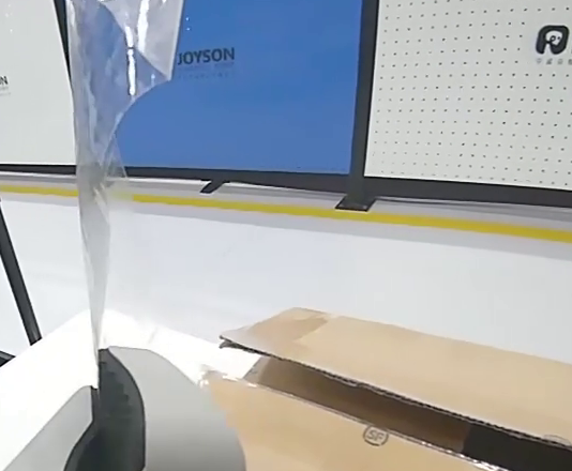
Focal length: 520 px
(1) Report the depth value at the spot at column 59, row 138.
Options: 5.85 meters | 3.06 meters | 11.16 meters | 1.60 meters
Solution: 3.06 meters
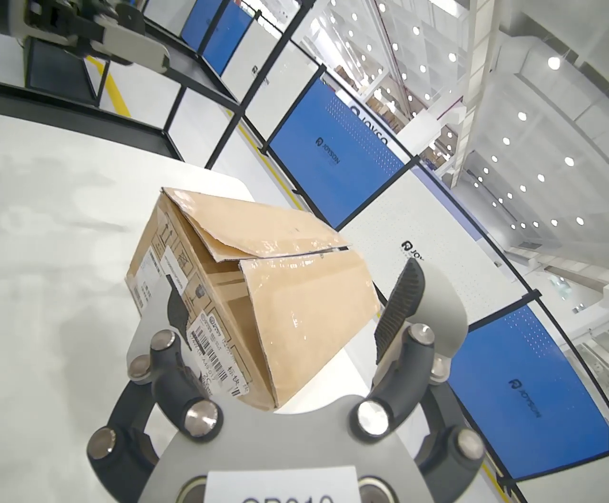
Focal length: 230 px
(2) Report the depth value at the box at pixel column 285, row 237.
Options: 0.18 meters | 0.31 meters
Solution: 0.31 meters
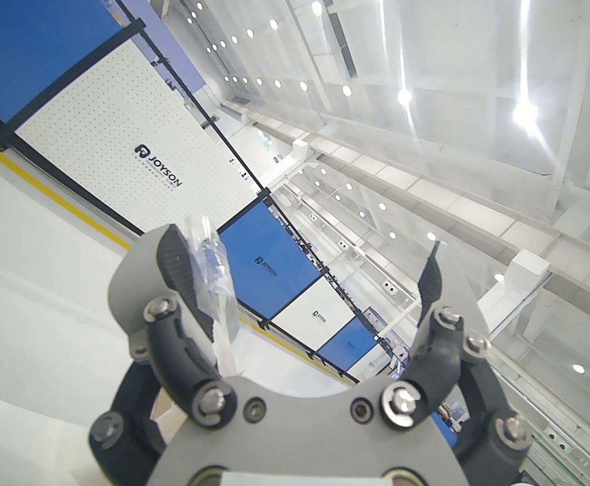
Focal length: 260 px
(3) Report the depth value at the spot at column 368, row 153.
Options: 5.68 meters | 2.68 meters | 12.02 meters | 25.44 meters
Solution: 12.02 meters
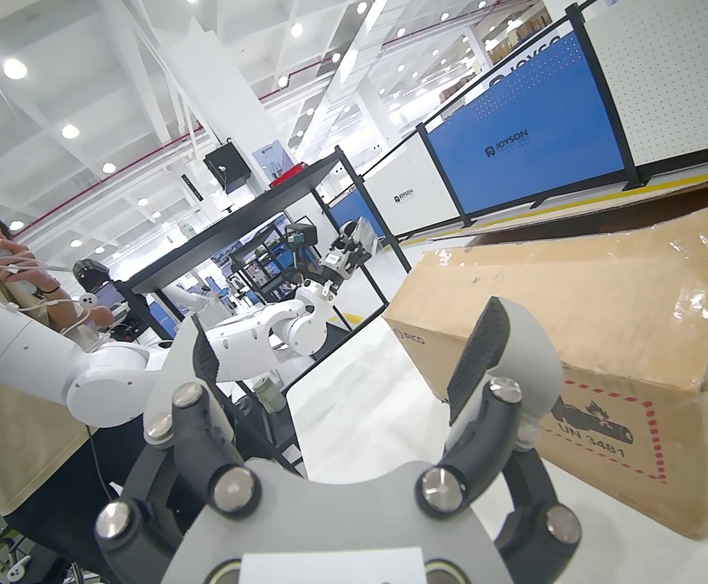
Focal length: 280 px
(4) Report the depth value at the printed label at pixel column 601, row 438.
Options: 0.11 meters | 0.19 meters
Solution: 0.19 meters
